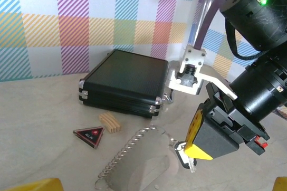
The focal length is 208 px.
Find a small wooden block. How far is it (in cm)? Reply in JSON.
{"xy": [110, 122], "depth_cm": 47.7}
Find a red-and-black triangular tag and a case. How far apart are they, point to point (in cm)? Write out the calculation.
Red-and-black triangular tag: at (90, 134), depth ≈ 43.8 cm
Case: at (124, 81), depth ≈ 54.8 cm
Gap in the image plane ≈ 13.9 cm
Depth gap = 54.8 - 43.8 = 11.0 cm
Straight-line distance = √(gap in the image plane² + depth gap²) = √(13.9² + 11.0²) = 17.7 cm
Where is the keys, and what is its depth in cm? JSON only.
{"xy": [190, 163], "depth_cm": 29.3}
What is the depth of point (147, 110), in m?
0.520
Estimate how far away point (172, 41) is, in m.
0.912
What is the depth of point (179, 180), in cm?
39.7
